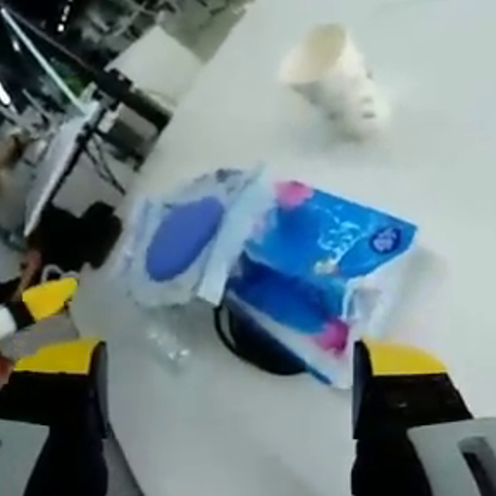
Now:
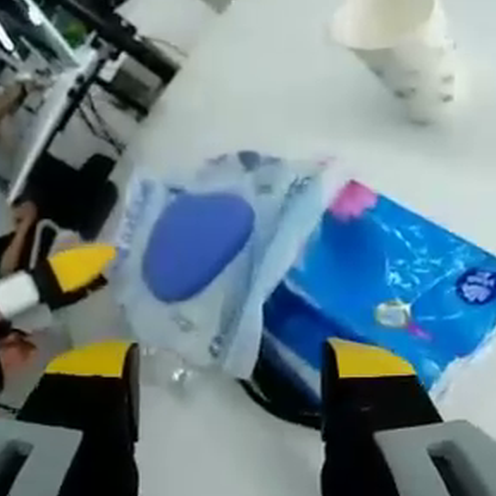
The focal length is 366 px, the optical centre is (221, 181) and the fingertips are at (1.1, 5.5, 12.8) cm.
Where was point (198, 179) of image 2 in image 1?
[186, 194]
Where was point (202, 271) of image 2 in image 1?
[187, 254]
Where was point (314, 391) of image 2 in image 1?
[280, 343]
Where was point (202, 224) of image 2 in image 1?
[187, 223]
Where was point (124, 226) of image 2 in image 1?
[130, 239]
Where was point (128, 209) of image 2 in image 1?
[133, 226]
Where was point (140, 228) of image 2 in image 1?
[142, 238]
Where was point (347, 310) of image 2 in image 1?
[291, 266]
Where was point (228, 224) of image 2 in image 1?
[205, 219]
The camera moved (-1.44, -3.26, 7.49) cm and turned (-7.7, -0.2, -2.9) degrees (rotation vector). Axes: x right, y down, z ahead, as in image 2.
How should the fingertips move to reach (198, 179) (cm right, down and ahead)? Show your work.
Same point in image 1: (186, 194)
Lens distortion: small
With the camera's turn undone = (186, 194) rotated by (7.7, 0.2, 2.9) degrees = (188, 143)
Parallax in y = 143 − 179 = -36 px
Pixels from centre = 143 − 181 = -38 px
Depth = (focal length × move down − pixels from centre × move ahead) / parallax = (366 × (-3.26) − (-38) × 7.49) / (-36) = (-1193.16 − (-284.62)) / (-36) = -908.54 / (-36) = 25.2 cm
Right of the camera = (x − centre x) × depth / focal length = (198 − 221) × 25.2 / 366 = -1.6 cm
Down from the camera = (y − centre y) × depth / focal length = (179 − 181) × 25.2 / 366 = -0.1 cm
From the fingertips = (right, down, depth) − fingertips = (-1.6, -0.1, 25.2) − (1.1, 5.5, 12.8) = (-2.7, -5.6, 12.4) cm
Would closing now pinch that exact spot? no
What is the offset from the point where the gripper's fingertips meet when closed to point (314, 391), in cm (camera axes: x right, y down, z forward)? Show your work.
Same point in image 1: (280, 343)
Lens distortion: too large to triangulate
Estimated depth ≈ 16.4 cm
Right of the camera ≈ 4.9 cm
Down from the camera ≈ 11.0 cm
From the fingertips = (right, down, depth) − fingertips = (4.9, 11.0, 16.4) − (1.1, 5.5, 12.8) = (3.8, 5.5, 3.6) cm
Would closing now pinch that exact spot? no
